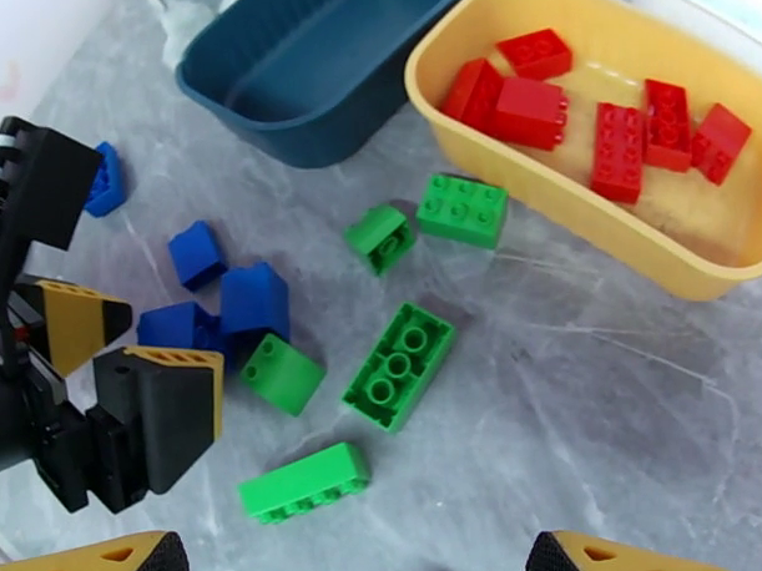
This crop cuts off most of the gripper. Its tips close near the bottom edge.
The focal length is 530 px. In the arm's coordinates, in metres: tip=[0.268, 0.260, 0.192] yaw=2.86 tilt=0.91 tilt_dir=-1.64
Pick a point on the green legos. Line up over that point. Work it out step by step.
Green legos: at (399, 365)
Spot straight below the gripper: (451, 531)
Gap right in the image ≈ -0.021 m
Gap up in the image ≈ 0.089 m
Image right, in the arm's axes = (cos(yaw), sin(yaw)) = (cos(2.86), sin(2.86)) = (-0.961, 0.278)
Image up, in the arm's axes = (-sin(yaw), cos(yaw)) = (-0.278, -0.961)
Move = gap right · image right + gap up · image up = -0.021 · (-0.961, 0.278) + 0.089 · (-0.278, -0.961) = (-0.005, -0.091) m
Goal = tip + move = (0.268, 0.260) + (-0.005, -0.091) = (0.263, 0.169) m
Length of the move = √((-0.005)² + (-0.091)²) = 0.091 m
Lined up before moving (within 0.02 m)? 0.091 ≥ 0.02, so no
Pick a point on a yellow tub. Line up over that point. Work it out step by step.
Yellow tub: at (602, 246)
Spot straight below the gripper: (451, 531)
Gap right in the image ≈ 0.100 m
Gap up in the image ≈ 0.145 m
Image right, in the arm's axes = (cos(yaw), sin(yaw)) = (cos(2.86), sin(2.86)) = (-0.961, 0.278)
Image up, in the arm's axes = (-sin(yaw), cos(yaw)) = (-0.278, -0.961)
Move = gap right · image right + gap up · image up = 0.100 · (-0.961, 0.278) + 0.145 · (-0.278, -0.961) = (-0.136, -0.112) m
Goal = tip + move = (0.268, 0.260) + (-0.136, -0.112) = (0.132, 0.148) m
Length of the move = √((-0.136)² + (-0.112)²) = 0.176 m
Lined up before moving (within 0.02 m)? 0.176 ≥ 0.02, so no
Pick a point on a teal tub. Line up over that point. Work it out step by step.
Teal tub: at (333, 137)
Spot straight below the gripper: (451, 531)
Gap right in the image ≈ -0.052 m
Gap up in the image ≈ 0.231 m
Image right, in the arm's axes = (cos(yaw), sin(yaw)) = (cos(2.86), sin(2.86)) = (-0.961, 0.278)
Image up, in the arm's axes = (-sin(yaw), cos(yaw)) = (-0.278, -0.961)
Move = gap right · image right + gap up · image up = -0.052 · (-0.961, 0.278) + 0.231 · (-0.278, -0.961) = (-0.014, -0.236) m
Goal = tip + move = (0.268, 0.260) + (-0.014, -0.236) = (0.254, 0.024) m
Length of the move = √((-0.014)² + (-0.236)²) = 0.236 m
Lined up before moving (within 0.02 m)? 0.236 ≥ 0.02, so no
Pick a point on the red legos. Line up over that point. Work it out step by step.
Red legos: at (530, 109)
Spot straight below the gripper: (451, 531)
Gap right in the image ≈ 0.071 m
Gap up in the image ≈ 0.232 m
Image right, in the arm's axes = (cos(yaw), sin(yaw)) = (cos(2.86), sin(2.86)) = (-0.961, 0.278)
Image up, in the arm's axes = (-sin(yaw), cos(yaw)) = (-0.278, -0.961)
Move = gap right · image right + gap up · image up = 0.071 · (-0.961, 0.278) + 0.232 · (-0.278, -0.961) = (-0.133, -0.203) m
Goal = tip + move = (0.268, 0.260) + (-0.133, -0.203) = (0.135, 0.057) m
Length of the move = √((-0.133)² + (-0.203)²) = 0.243 m
Lined up before moving (within 0.02 m)? 0.243 ≥ 0.02, so no
